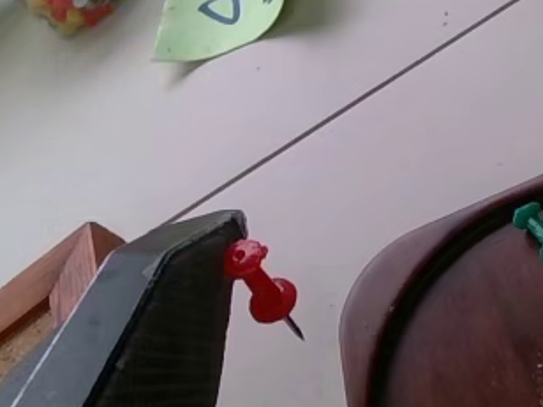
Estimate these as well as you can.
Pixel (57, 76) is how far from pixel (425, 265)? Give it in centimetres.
It comes to 24.3 centimetres.
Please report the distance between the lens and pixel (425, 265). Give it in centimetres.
The depth is 16.2 centimetres.
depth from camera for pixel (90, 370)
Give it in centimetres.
Estimated at 6.5 centimetres.
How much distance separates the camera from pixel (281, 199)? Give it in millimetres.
The camera is 213 millimetres from pixel (281, 199).
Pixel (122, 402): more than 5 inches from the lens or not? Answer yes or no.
No.
